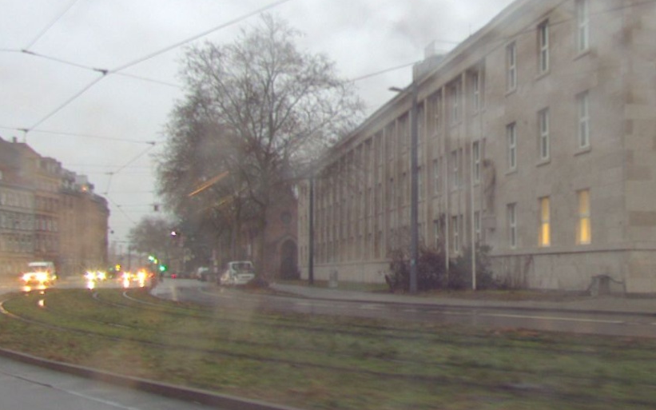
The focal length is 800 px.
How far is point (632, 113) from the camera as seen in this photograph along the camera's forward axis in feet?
85.0

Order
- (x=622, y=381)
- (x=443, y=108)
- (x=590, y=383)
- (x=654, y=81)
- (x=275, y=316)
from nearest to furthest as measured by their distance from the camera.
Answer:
1. (x=590, y=383)
2. (x=622, y=381)
3. (x=275, y=316)
4. (x=654, y=81)
5. (x=443, y=108)

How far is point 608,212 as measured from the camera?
26.8 metres

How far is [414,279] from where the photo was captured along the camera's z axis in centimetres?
3318

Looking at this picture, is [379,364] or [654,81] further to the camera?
[654,81]

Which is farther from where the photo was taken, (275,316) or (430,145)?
(430,145)

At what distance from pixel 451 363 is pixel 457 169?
31722mm

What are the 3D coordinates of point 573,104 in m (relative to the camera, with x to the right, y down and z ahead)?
(9.26, -3.68, 29.49)

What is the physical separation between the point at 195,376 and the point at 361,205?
183 feet

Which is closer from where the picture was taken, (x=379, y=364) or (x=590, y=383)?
(x=590, y=383)

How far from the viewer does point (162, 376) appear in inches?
409

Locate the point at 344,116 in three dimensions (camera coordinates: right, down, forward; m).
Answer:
(1.27, -5.89, 55.25)

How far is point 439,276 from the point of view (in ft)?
111

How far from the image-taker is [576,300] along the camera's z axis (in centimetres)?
2621

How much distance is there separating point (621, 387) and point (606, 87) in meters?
20.4

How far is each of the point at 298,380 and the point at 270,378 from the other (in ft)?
1.16

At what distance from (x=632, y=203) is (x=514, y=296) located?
5.93 meters

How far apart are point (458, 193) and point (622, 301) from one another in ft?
57.9

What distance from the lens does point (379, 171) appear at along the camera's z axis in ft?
197

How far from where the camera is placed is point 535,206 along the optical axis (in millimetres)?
32530

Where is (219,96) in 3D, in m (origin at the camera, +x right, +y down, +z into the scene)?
(-6.38, -6.31, 49.18)

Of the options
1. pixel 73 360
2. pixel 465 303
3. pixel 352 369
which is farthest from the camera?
pixel 465 303

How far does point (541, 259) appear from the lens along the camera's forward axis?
104 ft
